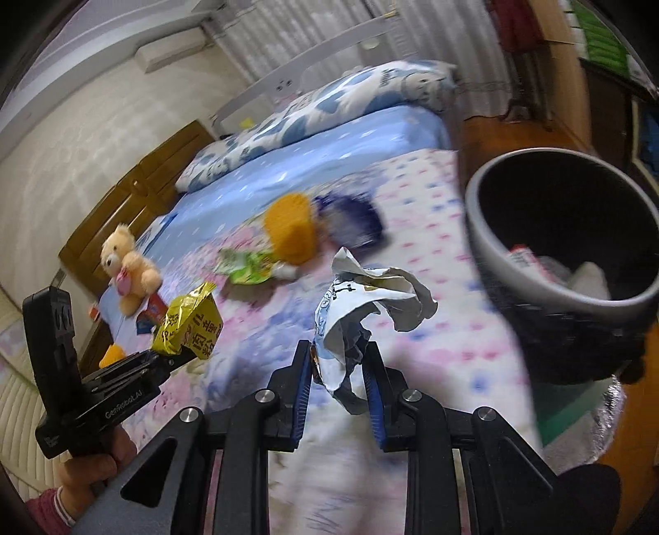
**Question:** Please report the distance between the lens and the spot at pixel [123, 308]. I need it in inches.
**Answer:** 20.4 in

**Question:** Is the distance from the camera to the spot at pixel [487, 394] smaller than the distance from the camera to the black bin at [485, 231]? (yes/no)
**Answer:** yes

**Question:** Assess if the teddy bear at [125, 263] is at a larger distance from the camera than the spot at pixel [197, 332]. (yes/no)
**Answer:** yes

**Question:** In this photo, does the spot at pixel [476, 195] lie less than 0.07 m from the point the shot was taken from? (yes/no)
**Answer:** no

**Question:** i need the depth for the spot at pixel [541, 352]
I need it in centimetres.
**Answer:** 11.5 cm

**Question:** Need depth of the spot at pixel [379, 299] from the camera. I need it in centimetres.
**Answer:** 9.6 cm

